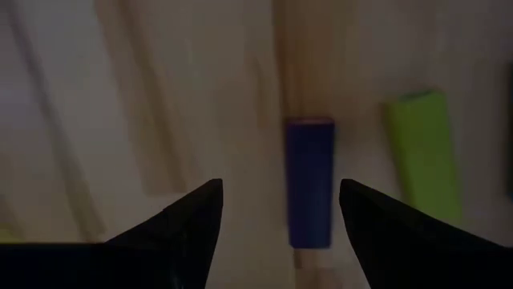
Based on the image, should the gripper go right or left to line up with the yellow-green block @ (423, 156)?

right

In the camera's frame, what displacement brings the dark purple block @ (309, 181) to where the yellow-green block @ (423, 156) is? Give left/right, up/down and forward/back. Give it in cm.

right: 5.4 cm, up: 1.4 cm, back: 1.6 cm

